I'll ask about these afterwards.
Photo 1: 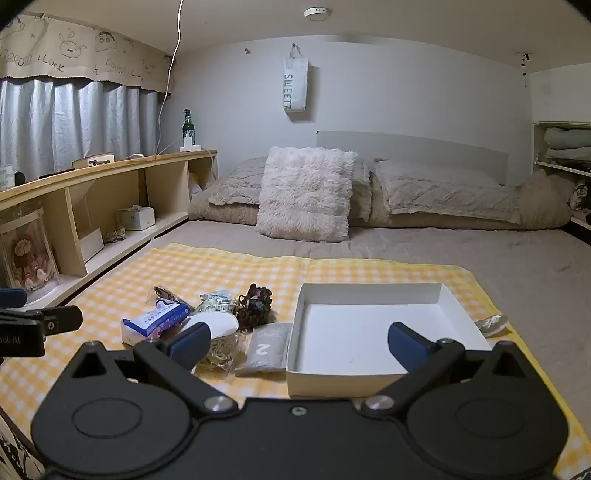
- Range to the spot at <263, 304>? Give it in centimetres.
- 51.7 centimetres.
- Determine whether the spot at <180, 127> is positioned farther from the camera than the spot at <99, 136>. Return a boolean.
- True
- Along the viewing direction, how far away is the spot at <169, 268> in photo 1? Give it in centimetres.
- 72.5 centimetres.
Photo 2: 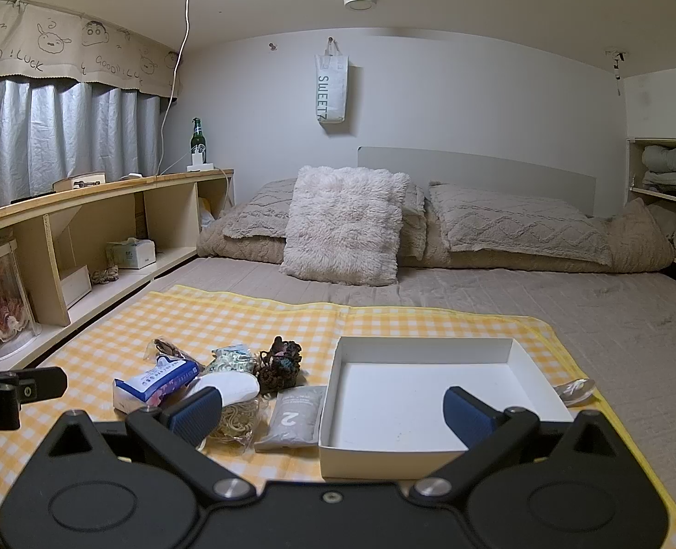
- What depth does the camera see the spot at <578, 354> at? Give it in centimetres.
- 56.6 centimetres.
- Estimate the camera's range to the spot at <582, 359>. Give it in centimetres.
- 54.6 centimetres.
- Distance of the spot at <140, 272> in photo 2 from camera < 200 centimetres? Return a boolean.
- True
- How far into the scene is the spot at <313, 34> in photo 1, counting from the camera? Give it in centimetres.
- 110.6 centimetres.
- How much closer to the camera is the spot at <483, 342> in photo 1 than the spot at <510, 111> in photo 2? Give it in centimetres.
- 89.8 centimetres.
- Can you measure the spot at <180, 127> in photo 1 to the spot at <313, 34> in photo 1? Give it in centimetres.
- 92.2 centimetres.
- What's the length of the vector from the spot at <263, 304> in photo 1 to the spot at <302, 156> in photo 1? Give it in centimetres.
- 68.8 centimetres.
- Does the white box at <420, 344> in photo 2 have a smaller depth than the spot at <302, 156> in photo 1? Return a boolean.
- True
